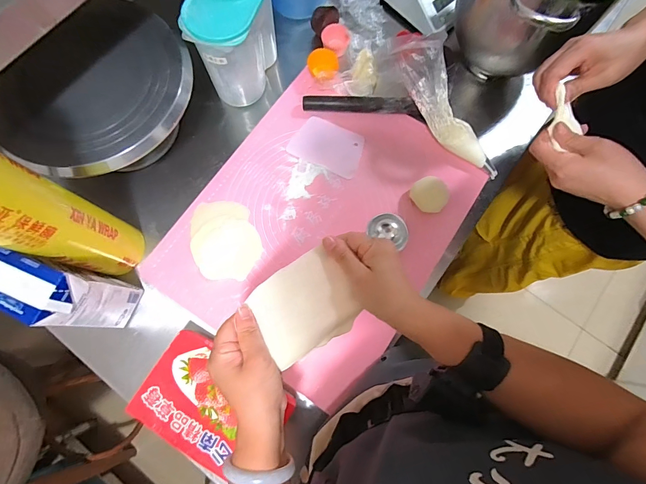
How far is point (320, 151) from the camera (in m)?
0.602
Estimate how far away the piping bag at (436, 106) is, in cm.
58.1
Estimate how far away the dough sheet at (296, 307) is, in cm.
34.7
